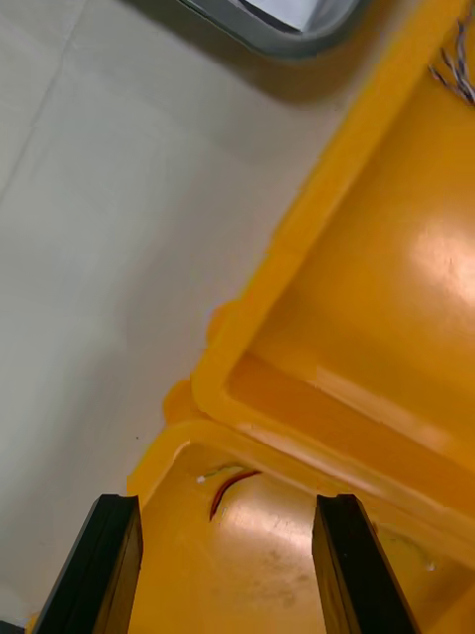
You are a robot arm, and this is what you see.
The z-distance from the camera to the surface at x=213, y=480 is 11 inches.
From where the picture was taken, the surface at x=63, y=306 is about 10 inches away.
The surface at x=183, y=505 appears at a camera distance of 12 inches.
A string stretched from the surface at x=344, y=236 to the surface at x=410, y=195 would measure 2 inches.
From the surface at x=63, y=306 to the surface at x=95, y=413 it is 3 inches.
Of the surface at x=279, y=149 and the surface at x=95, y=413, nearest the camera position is the surface at x=279, y=149.
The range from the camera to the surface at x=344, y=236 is 9 inches.
